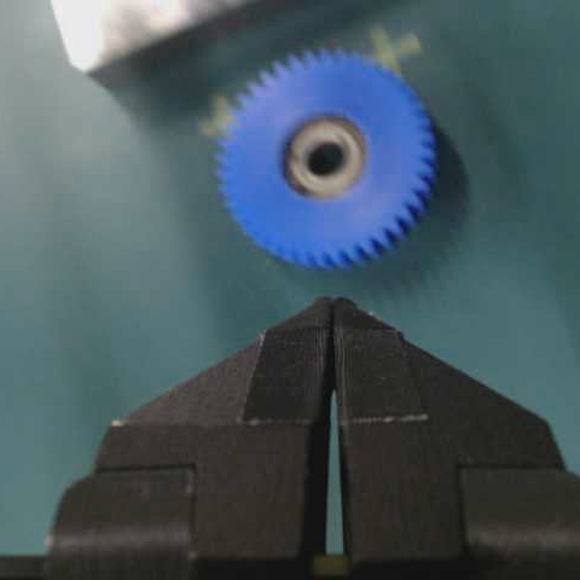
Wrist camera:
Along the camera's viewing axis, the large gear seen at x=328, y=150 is 30.3 cm out.
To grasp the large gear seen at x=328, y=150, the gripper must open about 8.3 cm.
